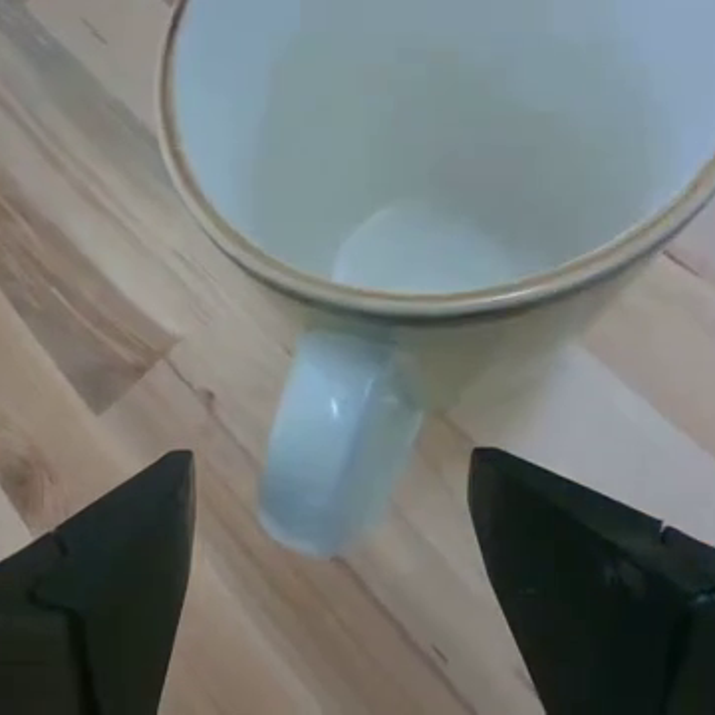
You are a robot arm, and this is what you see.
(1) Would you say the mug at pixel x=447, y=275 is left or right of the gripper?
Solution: Right
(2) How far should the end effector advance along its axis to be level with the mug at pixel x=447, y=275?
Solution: Roughly 10.8 cm
